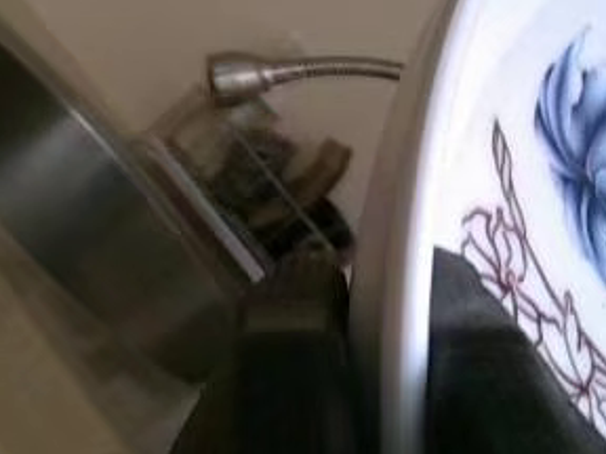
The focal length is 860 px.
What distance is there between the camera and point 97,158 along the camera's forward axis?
74.5 cm

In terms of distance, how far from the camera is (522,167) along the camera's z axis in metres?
0.13

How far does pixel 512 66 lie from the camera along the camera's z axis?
132mm

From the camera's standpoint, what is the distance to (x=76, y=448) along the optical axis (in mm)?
282

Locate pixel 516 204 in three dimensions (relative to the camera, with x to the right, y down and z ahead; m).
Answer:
(0.032, -0.003, 0.130)

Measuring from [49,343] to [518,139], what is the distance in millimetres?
237

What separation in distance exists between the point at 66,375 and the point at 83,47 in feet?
2.09

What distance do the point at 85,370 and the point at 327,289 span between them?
0.921 feet

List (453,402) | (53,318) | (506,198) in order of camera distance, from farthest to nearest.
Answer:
1. (53,318)
2. (506,198)
3. (453,402)

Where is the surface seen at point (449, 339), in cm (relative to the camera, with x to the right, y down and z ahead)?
(1.2, 0.9, 7.1)

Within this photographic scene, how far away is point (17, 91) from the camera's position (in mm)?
707

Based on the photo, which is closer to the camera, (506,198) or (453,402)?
(453,402)

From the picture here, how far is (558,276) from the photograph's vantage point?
134 mm

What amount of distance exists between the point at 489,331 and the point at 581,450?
0.01m

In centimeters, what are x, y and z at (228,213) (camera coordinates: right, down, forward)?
(-6.9, -1.3, 77.3)

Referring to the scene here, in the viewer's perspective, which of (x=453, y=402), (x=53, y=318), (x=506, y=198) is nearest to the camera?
(x=453, y=402)

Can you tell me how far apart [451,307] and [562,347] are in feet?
0.20

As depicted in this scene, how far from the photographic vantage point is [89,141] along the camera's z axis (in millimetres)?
743

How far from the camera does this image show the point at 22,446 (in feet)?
0.83

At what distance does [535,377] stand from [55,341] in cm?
29.0

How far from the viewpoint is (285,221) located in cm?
76.1

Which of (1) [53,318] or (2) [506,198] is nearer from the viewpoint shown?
(2) [506,198]
